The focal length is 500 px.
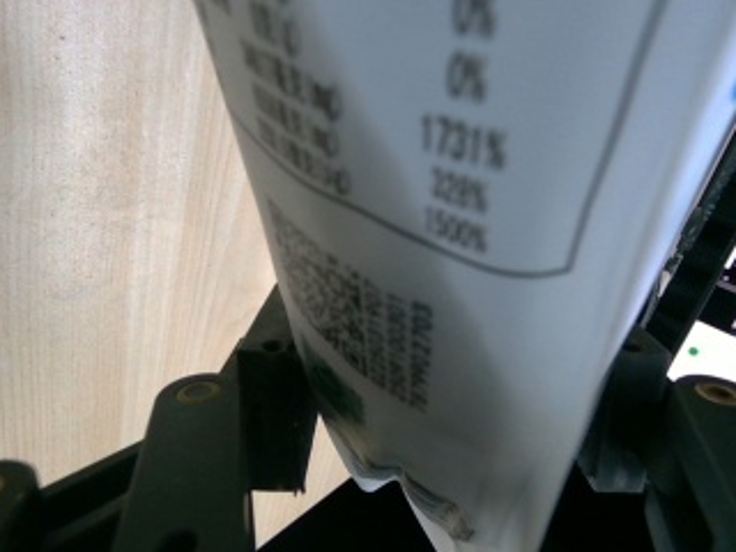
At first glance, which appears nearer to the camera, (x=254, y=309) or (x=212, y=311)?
(x=212, y=311)

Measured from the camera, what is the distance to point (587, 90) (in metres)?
0.036

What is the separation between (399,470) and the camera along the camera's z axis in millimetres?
79

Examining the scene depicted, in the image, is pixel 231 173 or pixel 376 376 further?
pixel 231 173

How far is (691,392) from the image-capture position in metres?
0.070

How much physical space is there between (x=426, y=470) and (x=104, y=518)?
43 mm

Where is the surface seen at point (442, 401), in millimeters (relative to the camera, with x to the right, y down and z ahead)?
(9, 16, 62)

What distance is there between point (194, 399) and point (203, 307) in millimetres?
173

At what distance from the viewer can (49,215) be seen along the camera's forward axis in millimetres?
166

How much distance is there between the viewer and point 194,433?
64mm

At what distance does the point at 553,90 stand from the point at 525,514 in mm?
60

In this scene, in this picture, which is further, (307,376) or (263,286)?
(263,286)

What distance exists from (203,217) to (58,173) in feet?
0.195

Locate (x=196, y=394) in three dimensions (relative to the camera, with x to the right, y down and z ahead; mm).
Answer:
(-24, 17, 71)

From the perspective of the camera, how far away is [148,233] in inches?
7.74

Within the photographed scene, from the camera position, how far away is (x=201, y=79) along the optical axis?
186mm

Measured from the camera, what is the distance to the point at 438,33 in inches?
1.47

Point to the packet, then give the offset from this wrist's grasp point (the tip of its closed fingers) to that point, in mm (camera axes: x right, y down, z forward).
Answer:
(451, 173), offset (-5, -15, -69)
